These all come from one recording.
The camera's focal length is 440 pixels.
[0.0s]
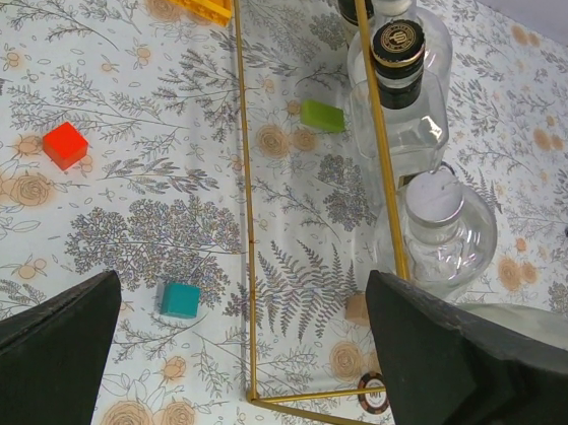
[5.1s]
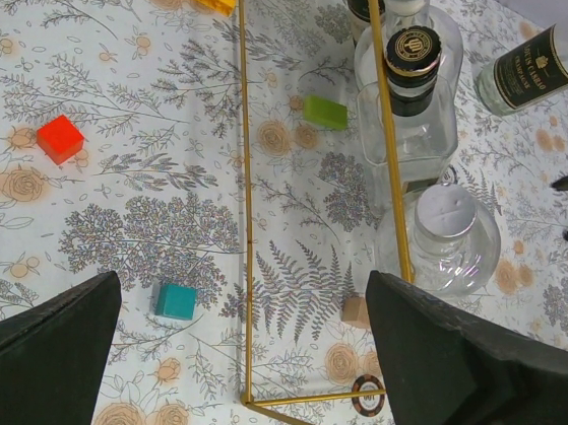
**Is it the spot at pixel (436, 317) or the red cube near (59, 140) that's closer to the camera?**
The spot at pixel (436, 317)

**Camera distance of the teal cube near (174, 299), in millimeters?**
339 mm

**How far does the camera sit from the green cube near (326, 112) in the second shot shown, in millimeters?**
495 mm

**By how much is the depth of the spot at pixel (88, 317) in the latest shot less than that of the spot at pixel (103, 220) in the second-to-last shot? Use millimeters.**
245 mm

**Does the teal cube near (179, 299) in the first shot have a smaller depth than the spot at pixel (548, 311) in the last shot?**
Yes

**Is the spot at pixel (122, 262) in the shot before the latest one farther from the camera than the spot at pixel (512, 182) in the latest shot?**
No

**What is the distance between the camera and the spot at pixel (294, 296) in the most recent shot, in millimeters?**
425 mm

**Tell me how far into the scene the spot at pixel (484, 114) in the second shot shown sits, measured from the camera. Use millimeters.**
660 mm

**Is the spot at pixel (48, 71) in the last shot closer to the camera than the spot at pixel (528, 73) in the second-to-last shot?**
Yes

